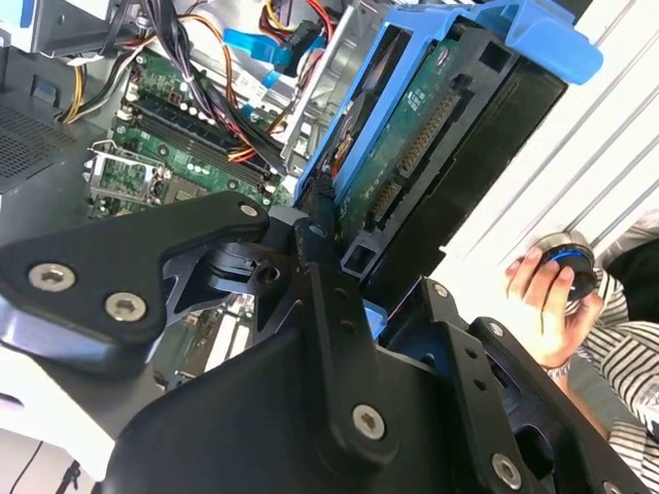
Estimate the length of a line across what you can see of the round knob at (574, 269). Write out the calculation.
Physical size ~ 7.2 cm
Edges: (552, 235), (588, 292)
Size in the image = sqrt((588 - 552)**2 + (292 - 235)**2) = 67 px
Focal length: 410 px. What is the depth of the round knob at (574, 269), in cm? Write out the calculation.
Depth = focal length * physical size / size in the image = 410 * 7.2 / 67 = 44.1 cm
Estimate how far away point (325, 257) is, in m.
0.109
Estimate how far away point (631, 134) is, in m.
0.402
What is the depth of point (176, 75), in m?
0.369
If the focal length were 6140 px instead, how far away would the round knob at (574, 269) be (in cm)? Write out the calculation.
Depth = focal length * physical size / size in the image = 6140 * 7.2 / 67 = 659.8 cm
